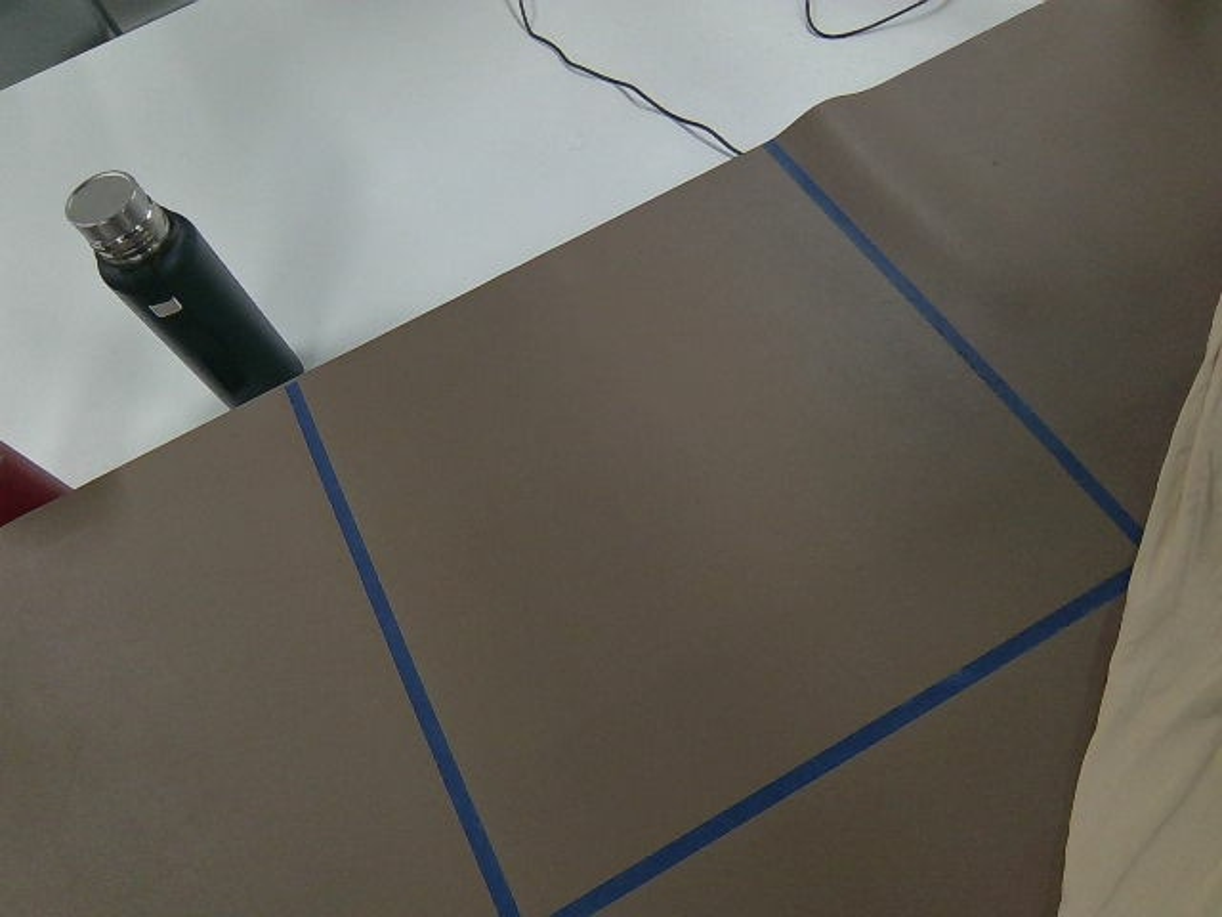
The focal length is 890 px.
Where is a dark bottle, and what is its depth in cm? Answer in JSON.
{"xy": [180, 285], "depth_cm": 60.6}
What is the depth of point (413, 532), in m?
0.57
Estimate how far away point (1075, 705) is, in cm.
46.7
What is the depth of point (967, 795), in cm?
45.5
